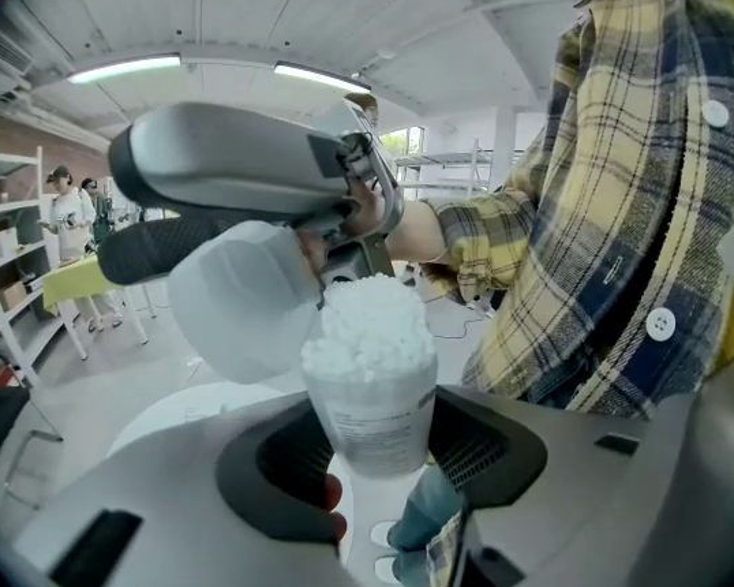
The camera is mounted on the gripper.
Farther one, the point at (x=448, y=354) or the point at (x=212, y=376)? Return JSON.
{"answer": "point at (x=448, y=354)"}

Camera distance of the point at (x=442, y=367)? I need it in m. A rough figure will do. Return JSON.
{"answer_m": 1.5}

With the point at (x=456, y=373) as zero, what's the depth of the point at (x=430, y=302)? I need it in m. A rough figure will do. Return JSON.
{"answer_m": 1.0}

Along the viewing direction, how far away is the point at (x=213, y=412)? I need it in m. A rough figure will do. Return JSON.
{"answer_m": 0.3}

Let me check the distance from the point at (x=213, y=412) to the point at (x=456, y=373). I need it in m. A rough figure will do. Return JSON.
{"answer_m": 1.5}

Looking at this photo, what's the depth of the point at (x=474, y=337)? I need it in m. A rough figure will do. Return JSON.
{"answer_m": 1.8}

